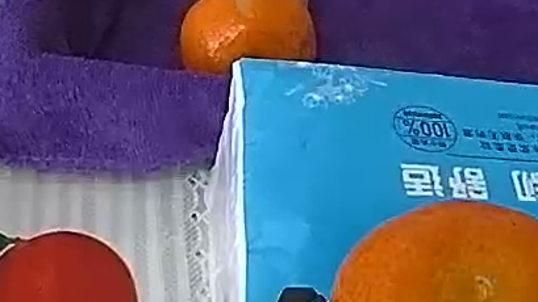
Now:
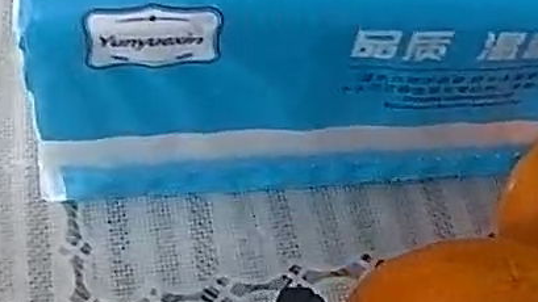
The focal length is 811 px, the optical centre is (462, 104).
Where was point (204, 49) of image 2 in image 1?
out of view
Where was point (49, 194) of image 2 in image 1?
out of view
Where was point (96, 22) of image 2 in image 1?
out of view
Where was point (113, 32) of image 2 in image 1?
out of view
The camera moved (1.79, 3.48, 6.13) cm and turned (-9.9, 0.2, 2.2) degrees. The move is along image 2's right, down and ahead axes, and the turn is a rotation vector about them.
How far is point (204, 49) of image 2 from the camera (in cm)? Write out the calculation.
In image 1: out of view, so can't triangulate
Depth by eye ≈ 11.0 cm
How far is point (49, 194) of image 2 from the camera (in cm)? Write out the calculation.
In image 1: out of view, so can't triangulate
Depth by eye ≈ 13.4 cm
